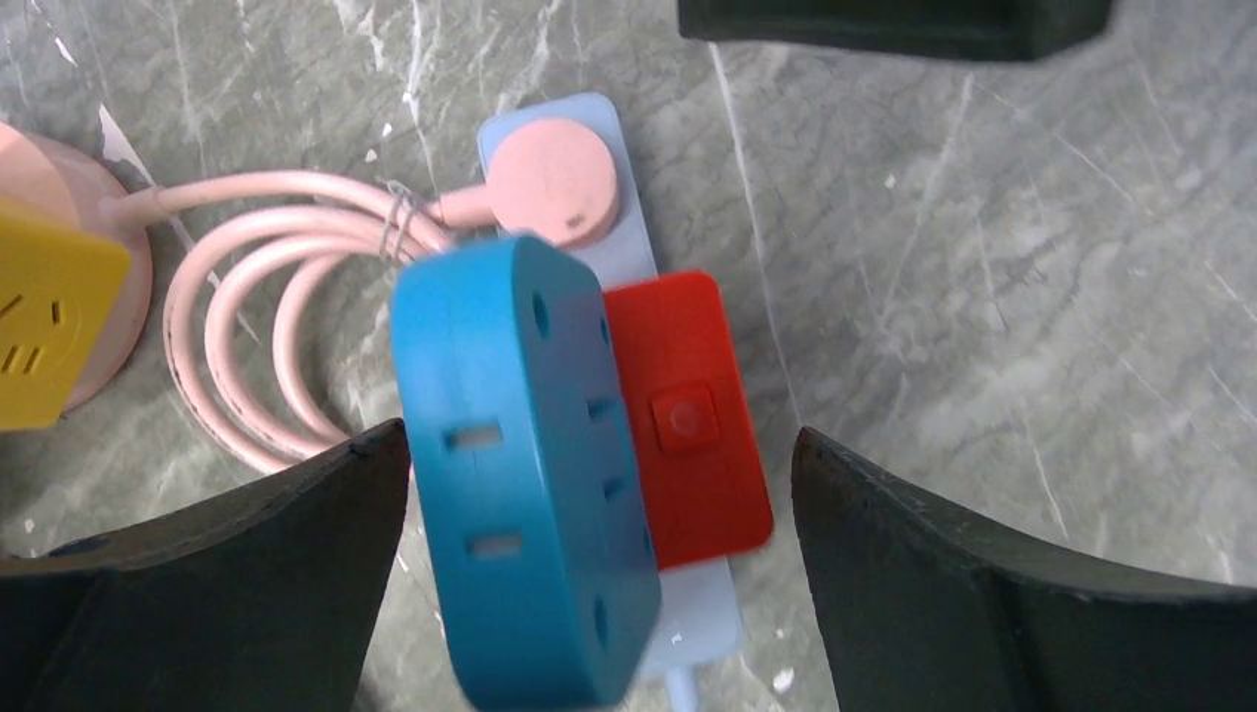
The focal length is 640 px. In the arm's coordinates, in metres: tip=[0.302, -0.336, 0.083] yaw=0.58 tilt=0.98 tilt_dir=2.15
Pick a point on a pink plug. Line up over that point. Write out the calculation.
Pink plug: at (547, 193)
Where the gripper would land: (600, 435)
Offset right in the image ≈ -0.017 m
Offset up in the image ≈ 0.066 m
Image right, in the arm's axes = (cos(yaw), sin(yaw)) = (cos(0.58), sin(0.58)) = (0.836, 0.548)
Image up, in the arm's axes = (-sin(yaw), cos(yaw)) = (-0.548, 0.836)
Move = offset right * image right + offset up * image up = -0.017 * (0.836, 0.548) + 0.066 * (-0.548, 0.836) = (-0.050, 0.046) m
New position = tip + move = (0.302, -0.336) + (-0.050, 0.046) = (0.252, -0.290) m
Length of the move = sqrt((-0.050)^2 + 0.046^2) = 0.068 m
Already lined up (within 0.02 m)? 0.068 >= 0.02, so no
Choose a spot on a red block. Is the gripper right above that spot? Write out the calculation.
Red block: at (709, 511)
Where the gripper would land: (600, 435)
Offset right in the image ≈ 0.023 m
Offset up in the image ≈ -0.014 m
Image right, in the arm's axes = (cos(yaw), sin(yaw)) = (cos(0.58), sin(0.58)) = (0.836, 0.548)
Image up, in the arm's axes = (-sin(yaw), cos(yaw)) = (-0.548, 0.836)
Move = offset right * image right + offset up * image up = 0.023 * (0.836, 0.548) + (-0.014) * (-0.548, 0.836) = (0.027, 0.001) m
New position = tip + move = (0.302, -0.336) + (0.027, 0.001) = (0.329, -0.335) m
Length of the move = sqrt(0.027^2 + 0.001^2) = 0.027 m
Lined up (within 0.02 m)? 0.027 >= 0.02, so no
